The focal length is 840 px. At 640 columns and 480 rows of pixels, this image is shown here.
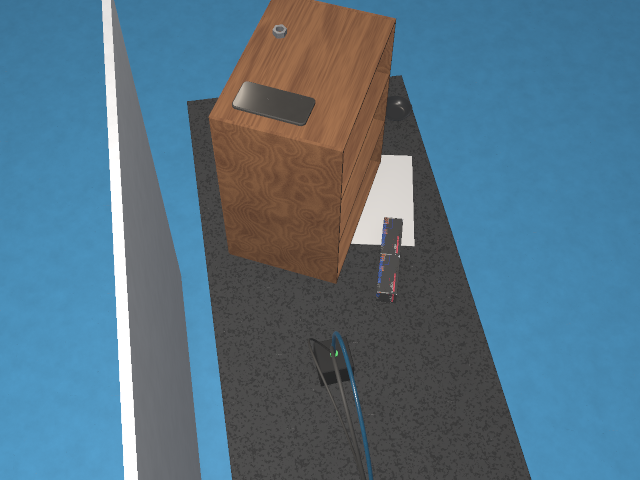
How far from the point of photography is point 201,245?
3.05 meters

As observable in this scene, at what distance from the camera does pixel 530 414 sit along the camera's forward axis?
2.70 meters

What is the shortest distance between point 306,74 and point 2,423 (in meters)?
1.67

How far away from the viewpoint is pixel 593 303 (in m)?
2.93

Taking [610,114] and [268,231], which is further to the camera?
[610,114]

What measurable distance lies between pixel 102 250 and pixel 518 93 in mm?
1794

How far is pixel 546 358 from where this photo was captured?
2.81 metres

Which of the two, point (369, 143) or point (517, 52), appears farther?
point (517, 52)

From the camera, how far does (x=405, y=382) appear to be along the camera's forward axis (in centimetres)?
180.7

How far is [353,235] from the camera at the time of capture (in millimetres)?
2012

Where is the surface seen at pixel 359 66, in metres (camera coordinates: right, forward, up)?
(0.079, 1.676, 0.346)

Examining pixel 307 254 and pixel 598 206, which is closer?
pixel 307 254

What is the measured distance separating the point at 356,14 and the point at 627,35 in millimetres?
2349

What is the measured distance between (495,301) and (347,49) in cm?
147.4

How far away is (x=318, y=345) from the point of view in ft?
5.84

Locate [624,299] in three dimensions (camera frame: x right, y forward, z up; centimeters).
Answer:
(106.6, 293.8, -20.8)

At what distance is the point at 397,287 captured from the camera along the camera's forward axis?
74.51 inches
